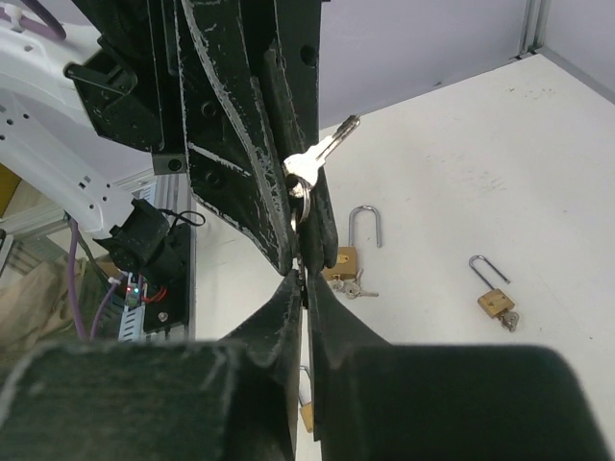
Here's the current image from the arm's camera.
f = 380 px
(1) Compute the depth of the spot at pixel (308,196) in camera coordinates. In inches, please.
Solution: Approximately 4.9 inches.
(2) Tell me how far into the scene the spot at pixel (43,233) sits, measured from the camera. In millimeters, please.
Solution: It's roughly 814 millimeters from the lens.
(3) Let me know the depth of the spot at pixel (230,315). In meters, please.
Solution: The depth is 0.525 meters.
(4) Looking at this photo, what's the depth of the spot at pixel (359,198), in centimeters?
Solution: Somewhere near 59.5 centimeters.
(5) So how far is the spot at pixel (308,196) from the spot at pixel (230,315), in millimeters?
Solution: It's about 435 millimeters.
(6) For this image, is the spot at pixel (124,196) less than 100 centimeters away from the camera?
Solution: yes
